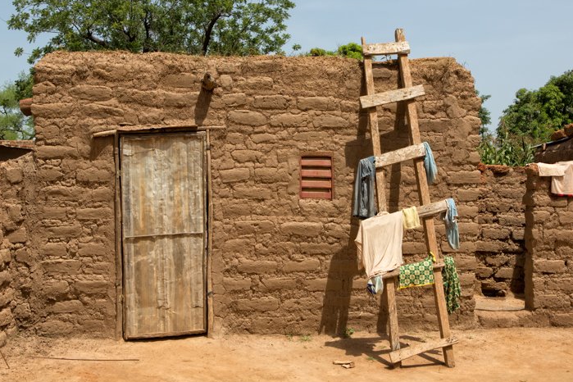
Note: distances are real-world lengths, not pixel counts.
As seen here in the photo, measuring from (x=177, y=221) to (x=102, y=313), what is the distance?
132 centimetres

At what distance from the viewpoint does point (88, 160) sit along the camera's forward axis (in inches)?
287

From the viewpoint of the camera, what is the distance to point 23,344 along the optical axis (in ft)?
23.4

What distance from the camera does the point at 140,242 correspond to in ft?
24.1

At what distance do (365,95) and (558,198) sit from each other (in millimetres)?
2755

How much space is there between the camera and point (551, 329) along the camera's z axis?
7.86 m

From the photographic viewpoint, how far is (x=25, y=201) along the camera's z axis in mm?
7299

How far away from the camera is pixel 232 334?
7500 mm

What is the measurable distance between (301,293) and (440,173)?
2.16 metres

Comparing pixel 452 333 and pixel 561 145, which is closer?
pixel 452 333

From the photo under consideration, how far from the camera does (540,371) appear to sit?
6456 mm

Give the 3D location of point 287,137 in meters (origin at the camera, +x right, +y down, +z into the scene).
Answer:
(0.01, -0.62, 7.48)

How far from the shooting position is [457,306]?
23.1 ft

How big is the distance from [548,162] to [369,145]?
5.11 meters

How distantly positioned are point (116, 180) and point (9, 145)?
743 centimetres

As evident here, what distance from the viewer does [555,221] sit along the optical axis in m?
7.86

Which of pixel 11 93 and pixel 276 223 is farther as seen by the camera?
pixel 11 93

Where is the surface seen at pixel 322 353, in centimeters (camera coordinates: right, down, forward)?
(39, 176, 699)

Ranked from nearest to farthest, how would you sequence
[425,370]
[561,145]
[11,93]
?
[425,370], [561,145], [11,93]

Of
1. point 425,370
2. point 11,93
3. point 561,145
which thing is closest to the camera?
point 425,370

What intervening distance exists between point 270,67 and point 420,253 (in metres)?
2.79

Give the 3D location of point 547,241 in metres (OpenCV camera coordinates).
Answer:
(3.21, 0.62, 7.86)
